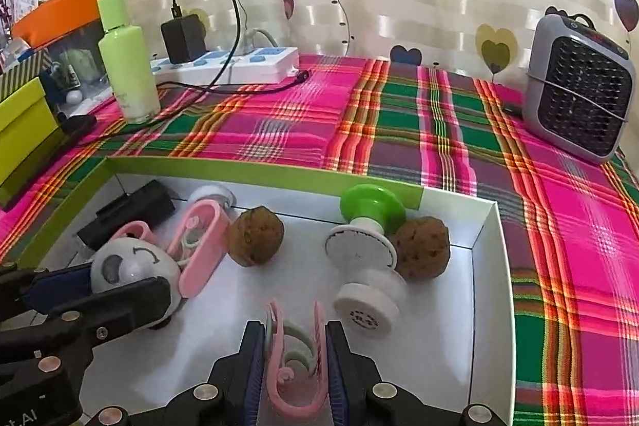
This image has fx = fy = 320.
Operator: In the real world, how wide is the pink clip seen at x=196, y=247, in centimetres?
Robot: 2.6 centimetres
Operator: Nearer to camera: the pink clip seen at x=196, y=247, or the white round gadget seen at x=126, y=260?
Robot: the white round gadget
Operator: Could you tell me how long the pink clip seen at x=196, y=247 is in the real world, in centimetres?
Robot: 4.5 centimetres
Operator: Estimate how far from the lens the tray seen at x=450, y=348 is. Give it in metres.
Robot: 0.119 metres
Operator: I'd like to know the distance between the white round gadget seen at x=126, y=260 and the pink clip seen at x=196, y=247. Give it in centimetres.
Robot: 3.5 centimetres
